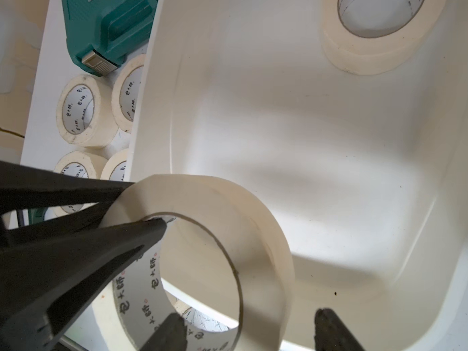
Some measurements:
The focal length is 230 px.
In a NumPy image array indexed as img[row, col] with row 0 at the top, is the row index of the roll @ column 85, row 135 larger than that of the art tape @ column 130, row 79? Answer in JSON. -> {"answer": "yes"}
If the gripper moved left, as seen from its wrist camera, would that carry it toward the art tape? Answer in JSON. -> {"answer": "yes"}
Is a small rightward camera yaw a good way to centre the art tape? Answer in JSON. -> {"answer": "no"}
